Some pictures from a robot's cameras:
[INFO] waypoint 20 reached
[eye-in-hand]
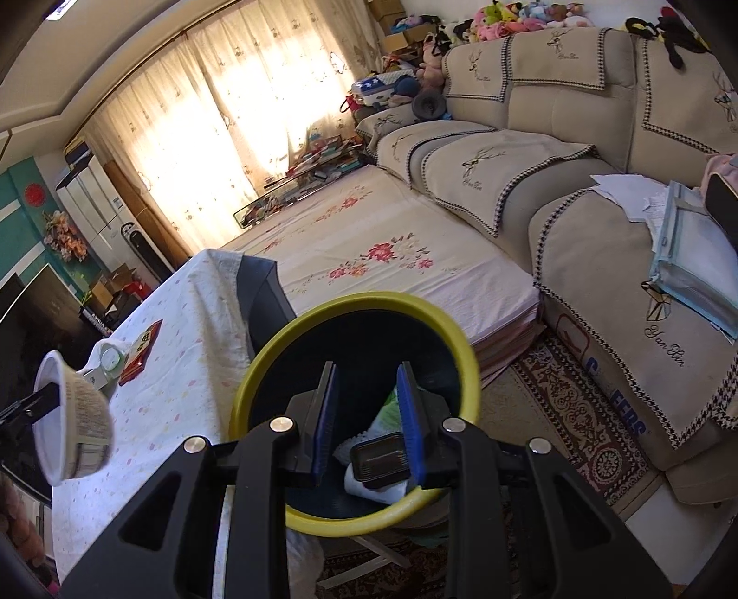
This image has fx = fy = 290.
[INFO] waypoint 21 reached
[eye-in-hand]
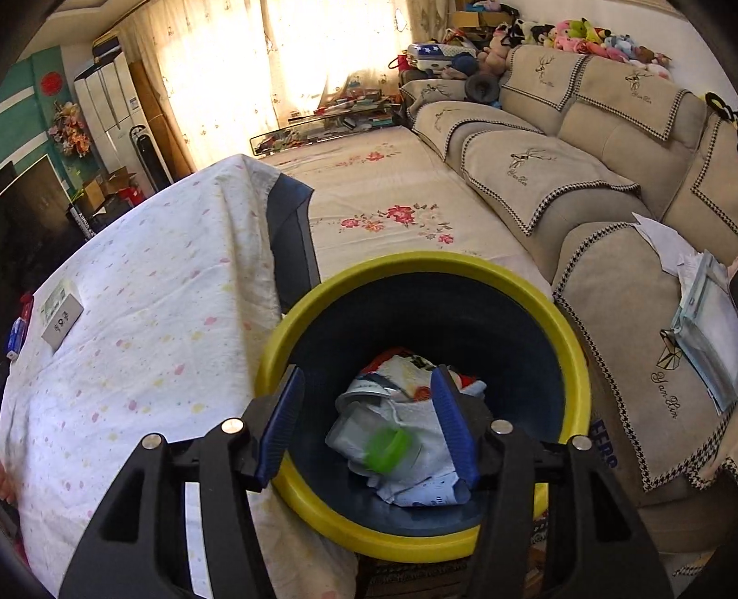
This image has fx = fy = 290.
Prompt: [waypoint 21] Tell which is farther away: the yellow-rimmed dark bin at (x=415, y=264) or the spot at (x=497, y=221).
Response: spot at (x=497, y=221)

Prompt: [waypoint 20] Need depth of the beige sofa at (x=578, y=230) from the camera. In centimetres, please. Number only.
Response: 50.6

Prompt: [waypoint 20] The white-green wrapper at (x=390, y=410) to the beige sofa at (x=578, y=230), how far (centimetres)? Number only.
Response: 56.4

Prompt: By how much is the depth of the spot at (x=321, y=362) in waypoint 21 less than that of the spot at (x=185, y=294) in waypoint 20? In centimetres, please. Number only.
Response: 10.5

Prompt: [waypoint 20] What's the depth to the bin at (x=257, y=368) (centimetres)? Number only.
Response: 28.0

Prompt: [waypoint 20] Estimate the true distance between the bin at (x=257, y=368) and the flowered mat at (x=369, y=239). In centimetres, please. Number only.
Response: 111.2

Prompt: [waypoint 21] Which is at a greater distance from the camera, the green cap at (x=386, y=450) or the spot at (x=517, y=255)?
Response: spot at (x=517, y=255)

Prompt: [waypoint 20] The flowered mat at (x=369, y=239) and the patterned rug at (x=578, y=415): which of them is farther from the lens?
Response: flowered mat

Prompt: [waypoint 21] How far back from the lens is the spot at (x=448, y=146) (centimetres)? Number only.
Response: 122.5

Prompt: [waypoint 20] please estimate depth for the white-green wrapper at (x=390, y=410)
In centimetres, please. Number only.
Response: 33.3

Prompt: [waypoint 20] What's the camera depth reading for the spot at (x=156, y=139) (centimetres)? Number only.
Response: 181.1

